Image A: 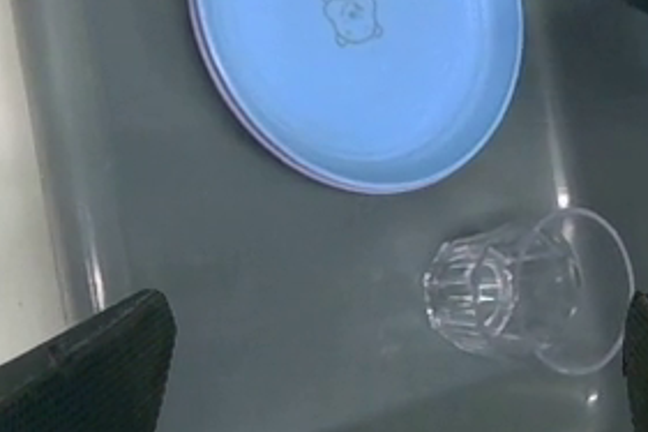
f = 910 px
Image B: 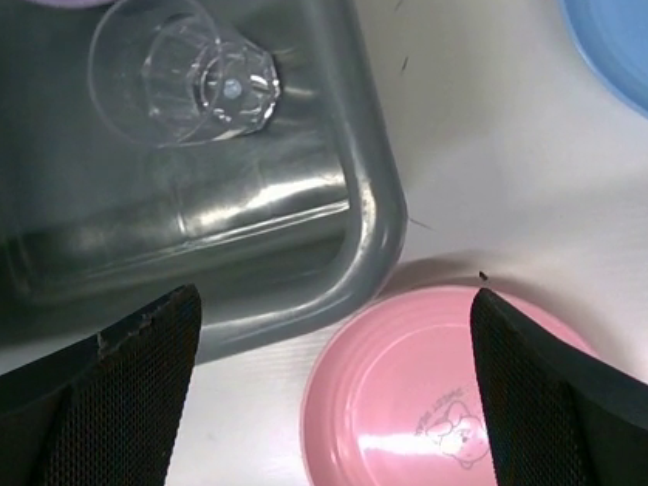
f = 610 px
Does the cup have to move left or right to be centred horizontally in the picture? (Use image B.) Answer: Right
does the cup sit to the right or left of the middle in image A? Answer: Right
